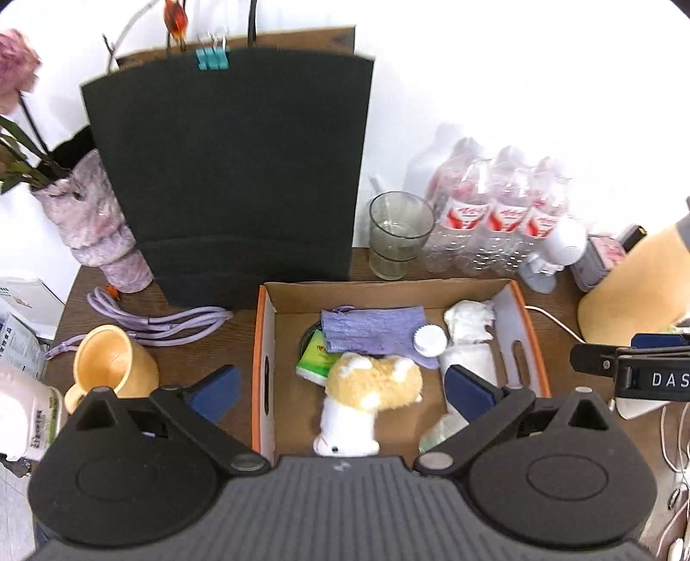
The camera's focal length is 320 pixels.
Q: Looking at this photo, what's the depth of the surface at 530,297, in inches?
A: 18.8 inches
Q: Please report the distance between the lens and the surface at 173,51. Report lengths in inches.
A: 7.1 inches
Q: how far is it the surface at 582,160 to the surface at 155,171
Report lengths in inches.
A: 21.0 inches
